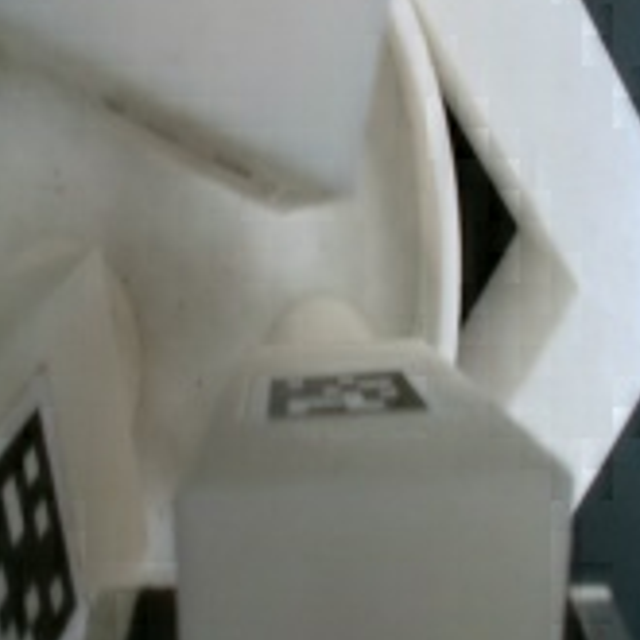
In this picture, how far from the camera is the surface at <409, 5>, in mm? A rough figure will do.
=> 109mm
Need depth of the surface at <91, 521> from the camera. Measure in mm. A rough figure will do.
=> 109mm
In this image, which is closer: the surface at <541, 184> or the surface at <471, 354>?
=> the surface at <541, 184>
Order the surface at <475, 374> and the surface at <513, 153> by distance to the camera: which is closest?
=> the surface at <513, 153>
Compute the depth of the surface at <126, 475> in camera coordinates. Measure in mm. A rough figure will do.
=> 124mm
